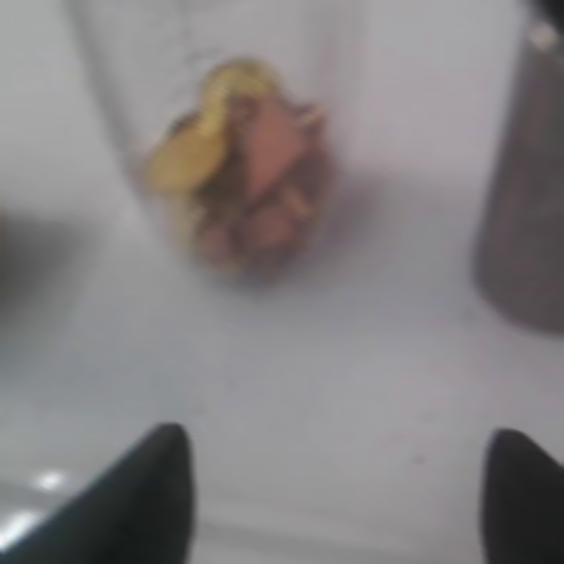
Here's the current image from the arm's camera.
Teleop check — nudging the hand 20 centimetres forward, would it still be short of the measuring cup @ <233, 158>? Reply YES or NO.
NO

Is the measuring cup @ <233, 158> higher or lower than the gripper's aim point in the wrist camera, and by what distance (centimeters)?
up by 4.0 centimetres

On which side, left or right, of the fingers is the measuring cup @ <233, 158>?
left

